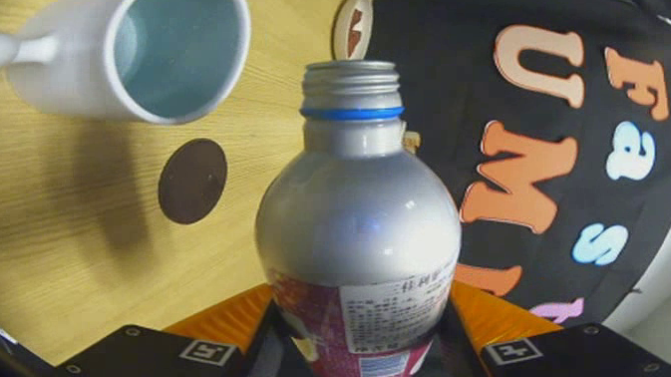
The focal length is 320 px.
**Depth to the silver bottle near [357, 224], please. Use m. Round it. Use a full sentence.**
The depth of the silver bottle near [357, 224] is 0.09 metres.

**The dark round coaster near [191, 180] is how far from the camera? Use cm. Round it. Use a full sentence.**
The dark round coaster near [191, 180] has a depth from the camera of 31 centimetres.

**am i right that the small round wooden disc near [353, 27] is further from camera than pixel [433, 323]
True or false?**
true

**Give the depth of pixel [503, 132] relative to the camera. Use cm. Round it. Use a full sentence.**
Measured from the camera, pixel [503, 132] is 80 centimetres away.

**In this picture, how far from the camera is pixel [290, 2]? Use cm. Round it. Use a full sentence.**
Looking through the camera, pixel [290, 2] is about 39 centimetres away.

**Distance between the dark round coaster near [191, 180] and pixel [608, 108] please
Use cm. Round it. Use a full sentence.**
The 3D distance between the dark round coaster near [191, 180] and pixel [608, 108] comes to 108 centimetres.

